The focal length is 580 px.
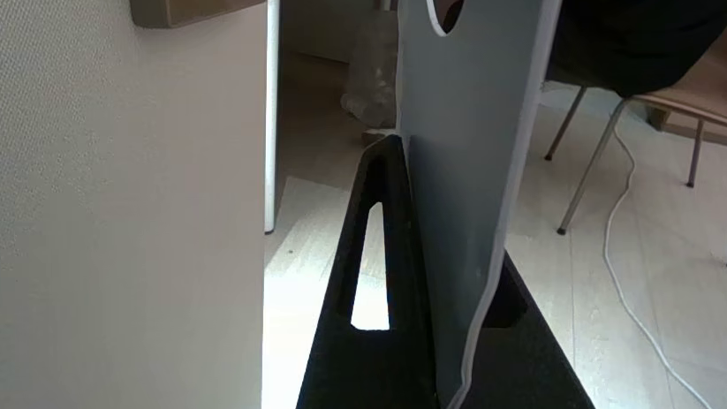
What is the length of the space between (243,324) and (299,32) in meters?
2.018

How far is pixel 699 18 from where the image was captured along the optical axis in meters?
1.152

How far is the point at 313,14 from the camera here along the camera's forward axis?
2.227 m

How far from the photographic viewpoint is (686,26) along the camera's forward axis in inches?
46.04

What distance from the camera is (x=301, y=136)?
71.66 inches

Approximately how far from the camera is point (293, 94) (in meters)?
2.029

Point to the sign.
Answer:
(478, 119)

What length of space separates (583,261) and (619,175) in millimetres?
486

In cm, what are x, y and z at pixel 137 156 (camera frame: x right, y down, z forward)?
(-11.2, -2.4, 28.1)

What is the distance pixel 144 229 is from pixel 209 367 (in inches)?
6.43

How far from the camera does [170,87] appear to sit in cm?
28.4

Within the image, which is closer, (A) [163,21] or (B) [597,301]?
(A) [163,21]

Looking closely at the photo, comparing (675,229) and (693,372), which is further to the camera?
(675,229)

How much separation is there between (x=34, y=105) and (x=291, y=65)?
2049 mm

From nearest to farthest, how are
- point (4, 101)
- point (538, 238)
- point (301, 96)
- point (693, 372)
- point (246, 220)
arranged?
point (4, 101) < point (246, 220) < point (693, 372) < point (538, 238) < point (301, 96)

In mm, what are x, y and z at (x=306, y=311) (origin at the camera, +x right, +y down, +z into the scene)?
(-127, 238, 1280)

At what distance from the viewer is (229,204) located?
373mm

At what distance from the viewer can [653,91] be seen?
1322 millimetres
